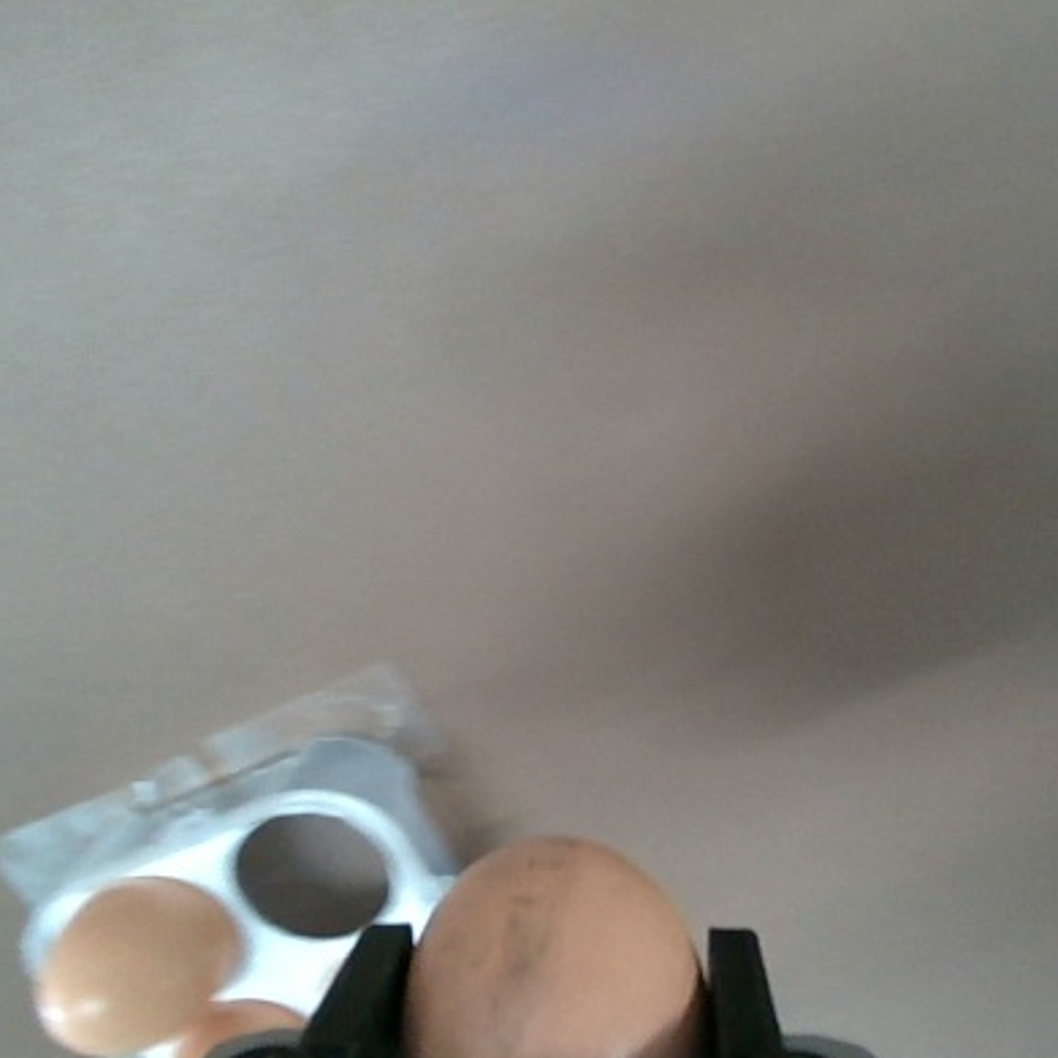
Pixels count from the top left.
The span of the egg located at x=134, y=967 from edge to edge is 1.5 inches.
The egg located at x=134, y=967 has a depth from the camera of 9.9 inches.
